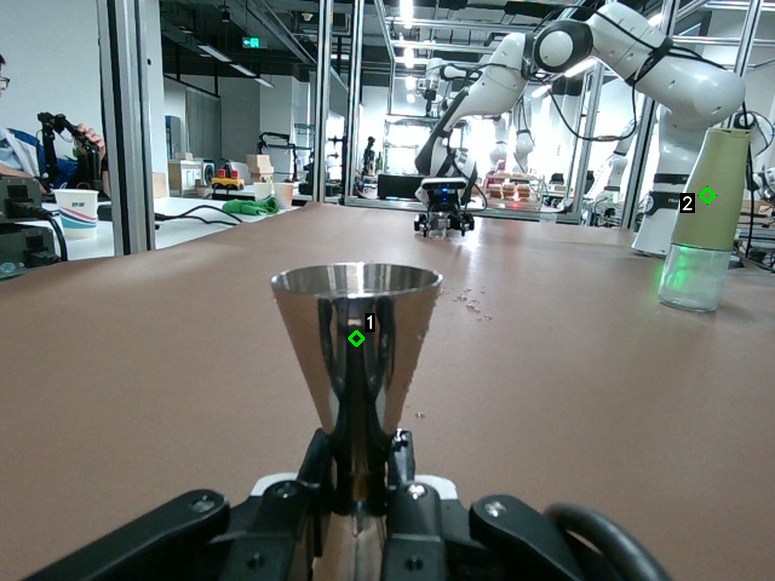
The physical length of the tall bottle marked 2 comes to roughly 9in.
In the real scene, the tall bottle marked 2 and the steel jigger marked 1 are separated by 25in, point to point.
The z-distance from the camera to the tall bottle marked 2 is 23in.
